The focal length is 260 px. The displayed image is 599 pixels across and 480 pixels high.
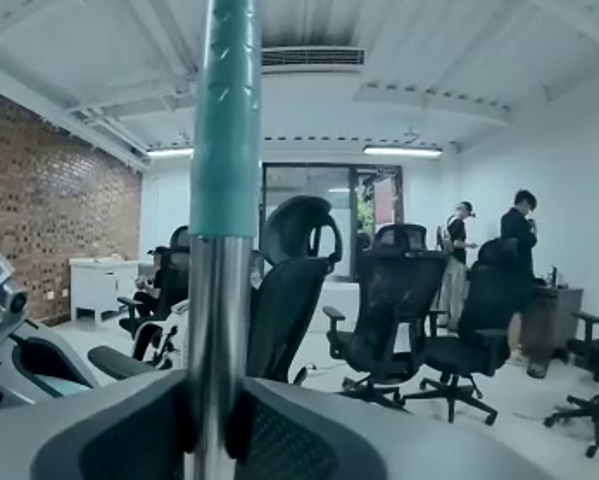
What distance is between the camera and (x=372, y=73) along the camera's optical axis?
8.390ft

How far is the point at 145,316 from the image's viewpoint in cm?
140.6

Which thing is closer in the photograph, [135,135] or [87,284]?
[87,284]

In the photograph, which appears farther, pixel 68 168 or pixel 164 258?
pixel 68 168

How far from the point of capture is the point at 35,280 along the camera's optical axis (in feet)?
5.712

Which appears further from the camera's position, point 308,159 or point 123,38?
point 308,159

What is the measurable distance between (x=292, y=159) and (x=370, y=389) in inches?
144.16

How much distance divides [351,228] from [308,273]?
13.545ft

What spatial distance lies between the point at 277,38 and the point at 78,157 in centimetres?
261.9

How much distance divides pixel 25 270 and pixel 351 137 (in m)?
4.702

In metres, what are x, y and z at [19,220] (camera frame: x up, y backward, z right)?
(0.216, -1.527, -2.567)

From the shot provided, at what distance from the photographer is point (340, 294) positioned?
3145 millimetres

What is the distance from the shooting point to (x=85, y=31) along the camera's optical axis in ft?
4.228

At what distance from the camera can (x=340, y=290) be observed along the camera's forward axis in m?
3.152

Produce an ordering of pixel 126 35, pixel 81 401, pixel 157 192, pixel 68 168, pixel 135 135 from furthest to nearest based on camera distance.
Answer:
pixel 157 192, pixel 135 135, pixel 68 168, pixel 126 35, pixel 81 401

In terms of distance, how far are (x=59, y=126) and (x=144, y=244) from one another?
245.1 centimetres

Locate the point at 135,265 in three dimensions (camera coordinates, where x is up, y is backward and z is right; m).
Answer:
(-0.363, -3.200, -2.312)

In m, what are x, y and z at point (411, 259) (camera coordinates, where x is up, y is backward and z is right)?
(-0.094, -1.316, 0.556)

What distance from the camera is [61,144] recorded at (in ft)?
6.591

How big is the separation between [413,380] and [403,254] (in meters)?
1.279

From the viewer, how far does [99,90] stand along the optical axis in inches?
80.02

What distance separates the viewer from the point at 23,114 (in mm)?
1425

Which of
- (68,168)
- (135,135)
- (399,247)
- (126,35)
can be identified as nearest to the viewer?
(399,247)
